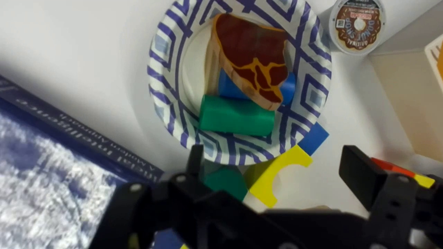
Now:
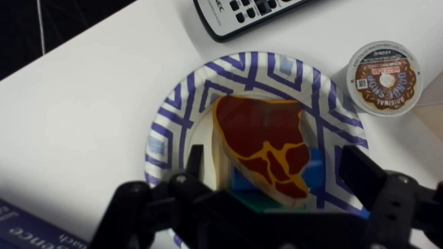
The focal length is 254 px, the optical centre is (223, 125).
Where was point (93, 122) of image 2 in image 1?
[94, 14]
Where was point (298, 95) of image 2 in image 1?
[287, 25]
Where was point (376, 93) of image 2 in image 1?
[349, 33]
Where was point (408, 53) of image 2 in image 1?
[381, 5]
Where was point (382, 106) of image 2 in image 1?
[350, 45]
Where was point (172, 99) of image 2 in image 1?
[181, 3]
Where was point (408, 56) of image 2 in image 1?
[380, 7]
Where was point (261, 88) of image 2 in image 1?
[257, 12]
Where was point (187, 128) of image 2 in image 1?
[186, 37]
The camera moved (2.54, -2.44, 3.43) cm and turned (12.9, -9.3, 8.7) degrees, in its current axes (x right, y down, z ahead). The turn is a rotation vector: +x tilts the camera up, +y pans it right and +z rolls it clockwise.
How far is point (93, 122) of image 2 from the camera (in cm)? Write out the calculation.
In image 1: (94, 14)
Lens distortion: small
Without the rotation = (94, 14) rotated by (-12.9, 9.3, -8.7) degrees = (139, 97)
Parallax in x = 139 - 93 = 46 px
Pixels from centre = 139 - 223 = -84 px
Depth = (focal length * move right - pixels from centre * move ahead) / parallax = (254 * 2.54 - (-84) * 3.43) / 46 = (645.16 - (-288.12)) / 46 = 933.28 / 46 = 20.3 cm
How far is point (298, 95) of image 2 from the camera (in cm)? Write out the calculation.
In image 1: (287, 25)
Lens distortion: small
Without the rotation = (287, 25) rotated by (-12.9, 9.3, -8.7) degrees = (316, 72)
Parallax in y = 72 - 95 = -23 px
Pixels from centre = 72 - 125 = -53 px
Depth = (focal length * move down - pixels from centre * move ahead) / parallax = (254 * (-2.44) - (-53) * 3.43) / (-23) = (-619.76 - (-181.79)) / (-23) = -437.97 / (-23) = 19.0 cm
